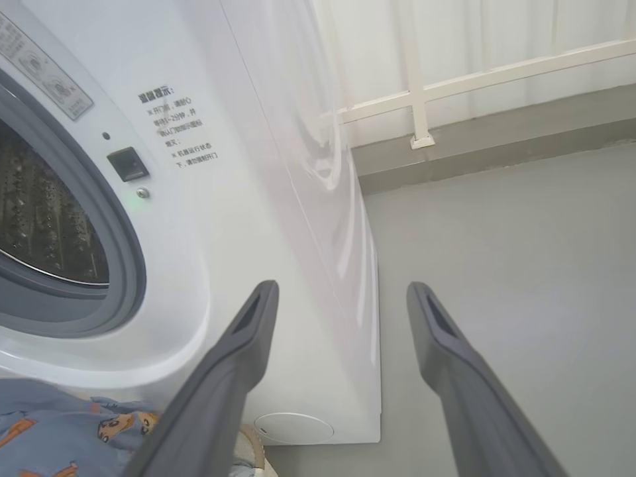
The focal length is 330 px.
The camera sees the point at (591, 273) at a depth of 569 mm.
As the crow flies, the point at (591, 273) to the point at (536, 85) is 779 mm.
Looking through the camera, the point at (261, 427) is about 425 mm away.
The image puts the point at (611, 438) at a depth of 356 mm.
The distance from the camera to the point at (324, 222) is 350 mm.
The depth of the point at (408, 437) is 441 mm.
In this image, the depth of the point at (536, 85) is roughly 1058 mm.
